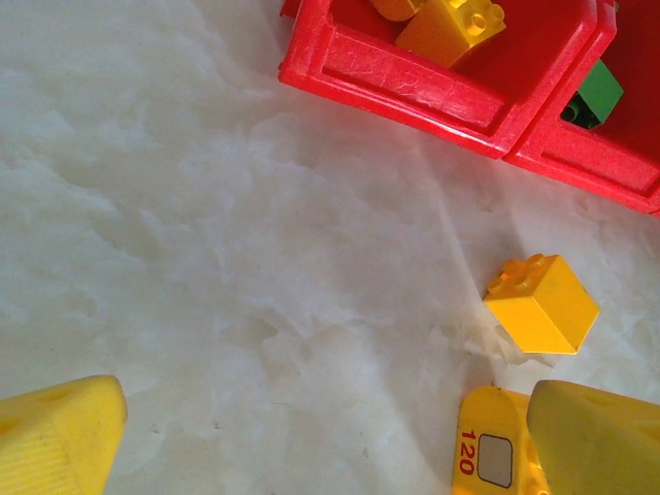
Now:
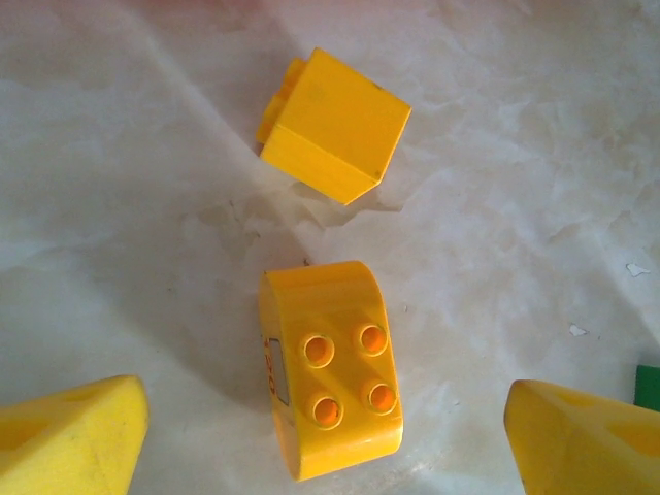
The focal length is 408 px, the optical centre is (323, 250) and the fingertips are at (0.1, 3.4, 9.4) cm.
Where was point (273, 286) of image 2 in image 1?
[514, 401]
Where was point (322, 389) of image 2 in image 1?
[537, 484]
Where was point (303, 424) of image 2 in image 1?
out of view
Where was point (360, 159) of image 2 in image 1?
[568, 333]
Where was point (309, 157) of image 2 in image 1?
[533, 319]
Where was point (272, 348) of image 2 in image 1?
[485, 441]
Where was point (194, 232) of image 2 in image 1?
[436, 338]
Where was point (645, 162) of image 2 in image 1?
out of view
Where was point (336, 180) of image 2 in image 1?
[537, 338]
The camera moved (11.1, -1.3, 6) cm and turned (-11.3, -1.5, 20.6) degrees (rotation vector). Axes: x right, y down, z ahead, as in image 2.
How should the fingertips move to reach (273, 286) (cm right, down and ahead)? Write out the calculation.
Match in image 1: (514, 401)
Lens distortion: small
Corrected for the turn = (514, 401) rotated by (11.3, 1.5, -20.6) degrees = (546, 242)
Shift in x = 546 − 273 = 273 px
Pixels from centre = 546 − 323 = 223 px
Depth = (focal length × move right − pixels from centre × move ahead) ÷ shift = (408 × 11.1 − 223 × 6) ÷ 273 = (4528.8 − 1338) ÷ 273 = 3190.8 ÷ 273 = 11.7 cm
Right of the camera = (x − centre x) × depth ÷ focal length = (273 − 323) × 11.7 ÷ 408 = -1.4 cm
Down from the camera = (y − centre y) × depth ÷ focal length = (286 − 250) × 11.7 ÷ 408 = 1.0 cm
Offset = (right, down, depth) − fingertips = (-1.4, 1.0, 11.7) − (0.1, 3.4, 9.4) = (-1.5, -2.4, 2.3) cm
Between the fingers? no
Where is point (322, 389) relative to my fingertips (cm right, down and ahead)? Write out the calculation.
Match in image 1: (537, 484)
Lens distortion: small
Corrected for the turn = (537, 484) rotated by (11.3, 1.5, -20.6) degrees = (587, 307)
Shift in x = 587 − 322 = 265 px
Pixels from centre = 587 − 323 = 264 px
Depth = (focal length × move right − pixels from centre × move ahead) ÷ shift = (408 × 11.1 − 264 × 6) ÷ 265 = (4528.8 − 1584) ÷ 265 = 2944.8 ÷ 265 = 11.1 cm
Right of the camera = (x − centre x) × depth ÷ focal length = (322 − 323) × 11.1 ÷ 408 = 0.0 cm
Down from the camera = (y − centre y) × depth ÷ focal length = (389 − 250) × 11.1 ÷ 408 = 3.8 cm
Offset = (right, down, depth) − fingertips = (0.0, 3.8, 11.1) − (0.1, 3.4, 9.4) = (-0.1, 0.4, 1.7) cm
Between the fingers? maybe
